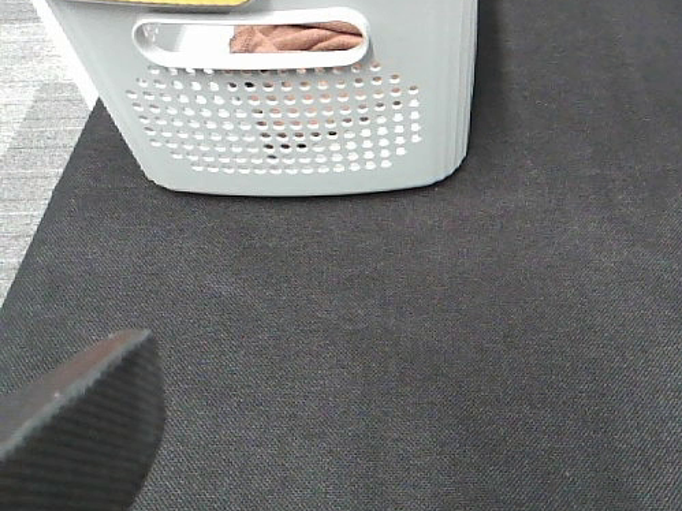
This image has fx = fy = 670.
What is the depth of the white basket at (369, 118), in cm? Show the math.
Real size ≈ 20.1 cm
Edge pixels: (75, 49), (474, 49)
Size in the image = 474 - 75 = 399 px
Distance from the camera = focal length * real size / size in the image = 670 * 20.1 / 399 = 33.8 cm
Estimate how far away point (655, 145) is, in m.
0.450
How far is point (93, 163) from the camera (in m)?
0.459
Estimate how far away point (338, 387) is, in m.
0.349
